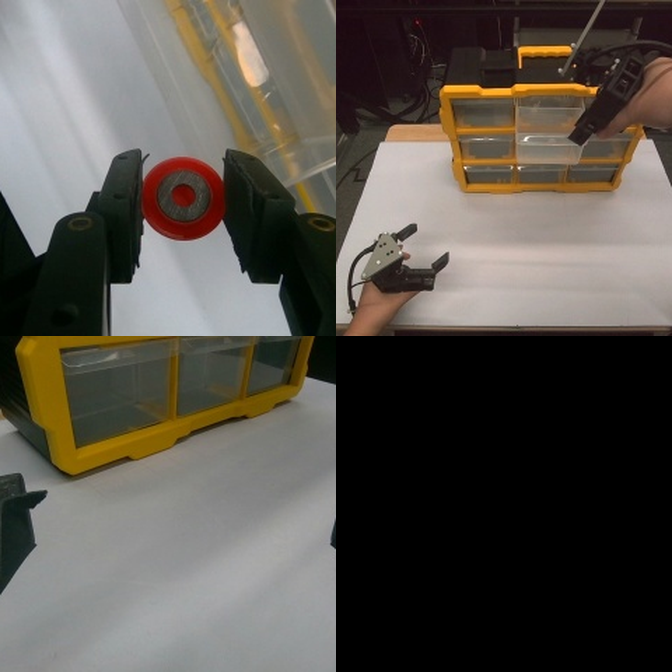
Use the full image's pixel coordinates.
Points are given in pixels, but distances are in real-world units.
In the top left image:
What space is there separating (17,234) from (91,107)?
9.32 inches

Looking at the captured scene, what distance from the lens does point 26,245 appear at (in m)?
0.465

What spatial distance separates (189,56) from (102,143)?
16.6 cm

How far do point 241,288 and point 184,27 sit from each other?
363 mm

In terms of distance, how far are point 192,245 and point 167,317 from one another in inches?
4.20

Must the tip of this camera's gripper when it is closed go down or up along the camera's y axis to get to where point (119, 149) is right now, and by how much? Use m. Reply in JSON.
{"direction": "up", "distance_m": 0.032}

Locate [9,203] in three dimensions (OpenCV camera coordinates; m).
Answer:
(-0.214, 0.048, 0.402)

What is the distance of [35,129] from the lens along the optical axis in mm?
402

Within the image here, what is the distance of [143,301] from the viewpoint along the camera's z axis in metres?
0.422

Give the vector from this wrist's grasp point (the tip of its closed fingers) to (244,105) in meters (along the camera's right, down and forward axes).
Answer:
(0.083, -0.079, 0.246)

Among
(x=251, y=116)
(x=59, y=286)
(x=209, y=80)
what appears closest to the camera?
(x=59, y=286)

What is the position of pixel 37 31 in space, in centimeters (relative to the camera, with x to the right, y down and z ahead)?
(-17.4, -18.1, 39.7)

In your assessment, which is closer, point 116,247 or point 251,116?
point 116,247

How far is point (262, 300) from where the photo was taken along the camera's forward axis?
0.433 metres

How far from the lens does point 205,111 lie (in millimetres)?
418

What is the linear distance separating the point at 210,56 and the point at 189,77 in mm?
42

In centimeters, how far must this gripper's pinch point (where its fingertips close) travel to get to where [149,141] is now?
30.6

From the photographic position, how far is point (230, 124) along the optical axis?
1.375 feet

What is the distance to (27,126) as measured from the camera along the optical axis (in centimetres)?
40.1

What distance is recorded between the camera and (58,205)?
0.408 meters

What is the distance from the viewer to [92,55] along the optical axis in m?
0.404

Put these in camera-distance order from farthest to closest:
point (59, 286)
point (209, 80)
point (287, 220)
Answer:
1. point (209, 80)
2. point (287, 220)
3. point (59, 286)

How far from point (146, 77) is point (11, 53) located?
18.1cm

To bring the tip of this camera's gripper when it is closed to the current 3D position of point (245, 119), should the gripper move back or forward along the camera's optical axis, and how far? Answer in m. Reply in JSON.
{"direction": "forward", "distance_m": 0.258}

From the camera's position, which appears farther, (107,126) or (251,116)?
(107,126)

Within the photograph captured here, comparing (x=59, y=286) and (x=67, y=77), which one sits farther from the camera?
(x=67, y=77)

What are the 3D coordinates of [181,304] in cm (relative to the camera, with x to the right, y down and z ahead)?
(1.8, 19.1, 42.6)
